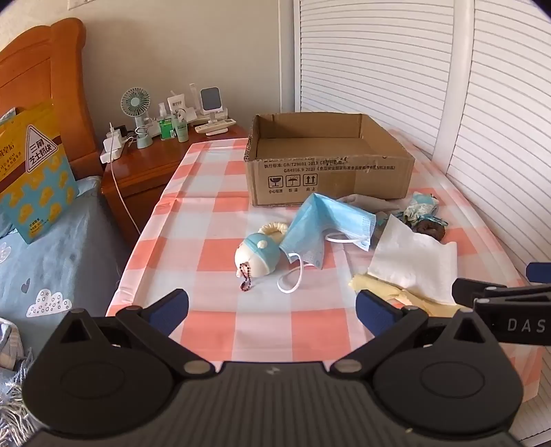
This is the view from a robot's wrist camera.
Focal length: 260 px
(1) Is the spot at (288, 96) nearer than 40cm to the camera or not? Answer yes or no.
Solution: no
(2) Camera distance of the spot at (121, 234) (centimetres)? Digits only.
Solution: 68.1
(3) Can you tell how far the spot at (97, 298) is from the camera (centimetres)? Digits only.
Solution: 42.7
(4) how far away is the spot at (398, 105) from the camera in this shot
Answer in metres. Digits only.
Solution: 0.573
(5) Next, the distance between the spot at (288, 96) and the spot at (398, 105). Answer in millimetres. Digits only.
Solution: 596
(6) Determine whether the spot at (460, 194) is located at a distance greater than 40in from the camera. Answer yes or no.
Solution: no
